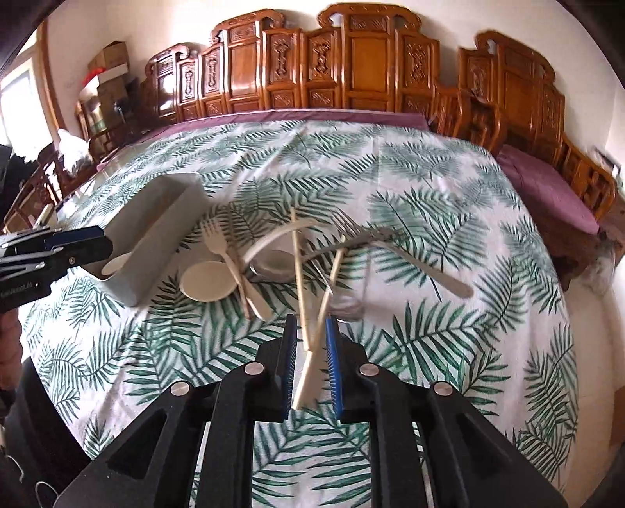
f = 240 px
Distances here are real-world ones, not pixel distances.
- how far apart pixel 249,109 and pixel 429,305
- 55.9 in
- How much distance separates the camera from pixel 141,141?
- 45.9 in
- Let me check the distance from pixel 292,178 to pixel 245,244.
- 5.9 in
